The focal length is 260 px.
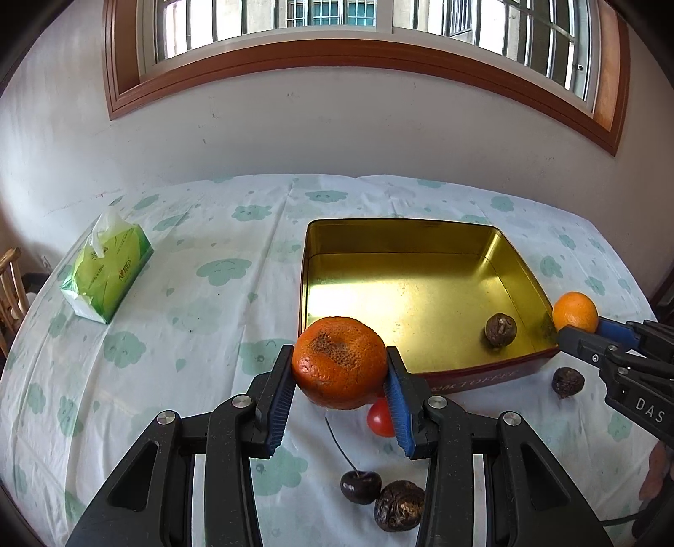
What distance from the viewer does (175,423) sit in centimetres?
6.1

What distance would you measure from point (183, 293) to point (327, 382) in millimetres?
241

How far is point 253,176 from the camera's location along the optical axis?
45.8 centimetres

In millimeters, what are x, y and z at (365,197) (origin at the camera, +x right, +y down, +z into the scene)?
(44, -142, 405)

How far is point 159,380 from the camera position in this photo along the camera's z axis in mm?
186

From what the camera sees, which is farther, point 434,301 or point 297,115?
point 297,115

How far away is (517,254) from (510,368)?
0.144 m

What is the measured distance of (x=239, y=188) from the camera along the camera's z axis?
42.9 cm

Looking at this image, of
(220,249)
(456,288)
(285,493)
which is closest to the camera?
(285,493)

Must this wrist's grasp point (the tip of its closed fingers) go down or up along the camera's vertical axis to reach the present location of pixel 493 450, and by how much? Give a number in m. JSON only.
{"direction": "down", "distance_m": 0.019}

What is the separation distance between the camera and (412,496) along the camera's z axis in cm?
11.6

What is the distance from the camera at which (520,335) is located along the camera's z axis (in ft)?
0.740

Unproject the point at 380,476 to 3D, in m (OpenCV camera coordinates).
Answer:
(0.027, 0.126, 0.134)

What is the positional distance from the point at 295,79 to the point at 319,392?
0.592m

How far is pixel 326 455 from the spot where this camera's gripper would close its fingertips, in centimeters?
9.3

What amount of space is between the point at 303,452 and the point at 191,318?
0.172 m

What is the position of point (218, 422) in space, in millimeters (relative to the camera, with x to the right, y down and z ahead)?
(-36, 41, 64)

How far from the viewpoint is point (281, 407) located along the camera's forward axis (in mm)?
82

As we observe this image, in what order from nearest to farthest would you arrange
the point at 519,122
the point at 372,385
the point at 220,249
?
the point at 372,385
the point at 220,249
the point at 519,122

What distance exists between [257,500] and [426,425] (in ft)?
0.494

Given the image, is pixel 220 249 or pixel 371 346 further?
pixel 220 249

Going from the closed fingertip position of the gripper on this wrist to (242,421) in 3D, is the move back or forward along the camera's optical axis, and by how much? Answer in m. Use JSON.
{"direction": "back", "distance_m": 0.063}

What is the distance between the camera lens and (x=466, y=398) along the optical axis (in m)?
0.185

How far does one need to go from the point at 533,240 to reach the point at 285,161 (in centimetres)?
55.9

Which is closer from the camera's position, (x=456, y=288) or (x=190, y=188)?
(x=456, y=288)

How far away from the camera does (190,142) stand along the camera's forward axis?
0.517 m

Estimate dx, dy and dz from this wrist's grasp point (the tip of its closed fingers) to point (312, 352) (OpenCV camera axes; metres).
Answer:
(-0.010, -0.008, -0.031)
